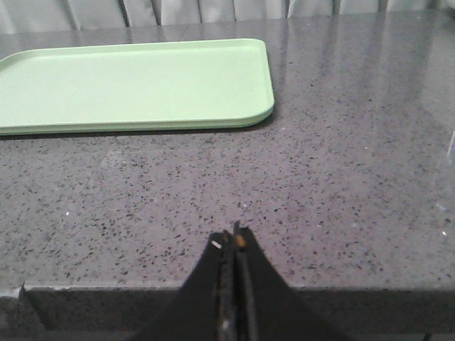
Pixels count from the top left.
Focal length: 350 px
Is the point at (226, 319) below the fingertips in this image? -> yes
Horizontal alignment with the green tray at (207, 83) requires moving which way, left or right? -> left
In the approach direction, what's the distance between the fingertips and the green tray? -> 31.6 cm
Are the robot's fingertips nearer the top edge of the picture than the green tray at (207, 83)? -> no
